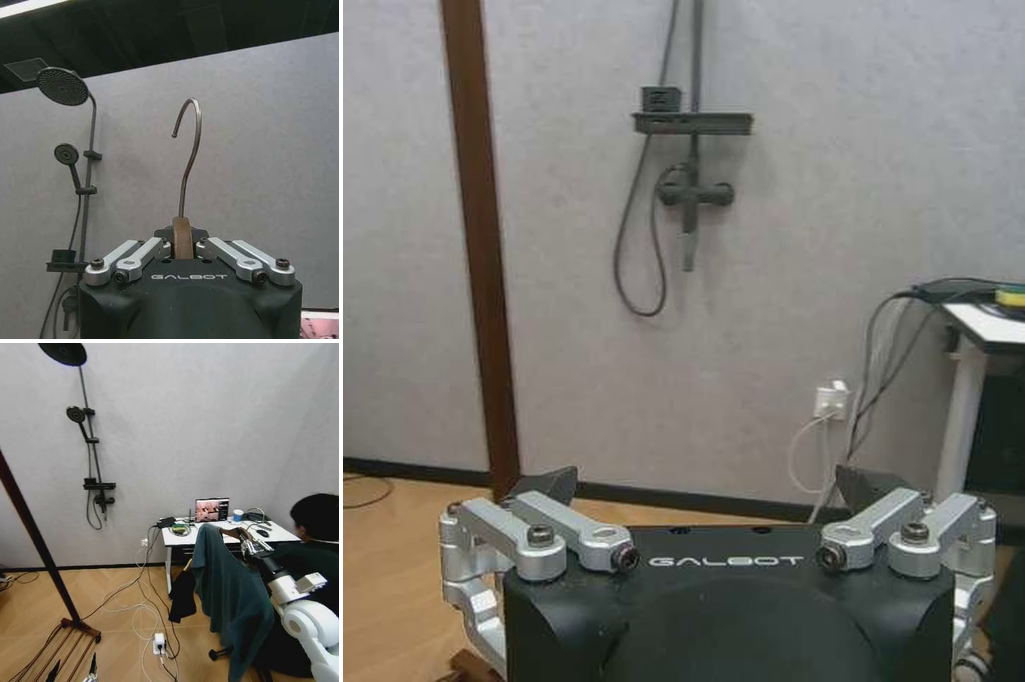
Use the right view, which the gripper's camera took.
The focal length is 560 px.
**Can you tell me whether the rack post near (479, 243) or the spot at pixel (822, 486) is closer to the camera?**
Should be the rack post near (479, 243).

**Find the depth of the spot at pixel (686, 506).**
1.7 m, roughly.

**Given the spot at pixel (964, 199) and the spot at pixel (396, 248), return the one closer to the camera.**
The spot at pixel (964, 199) sits closer.

**Distance from the spot at pixel (686, 506) to the rack post near (479, 243)?**
Roughly 1.2 m.

**Give the depth of the spot at pixel (811, 328) relative to the camera.**
Looks like 1.5 m.

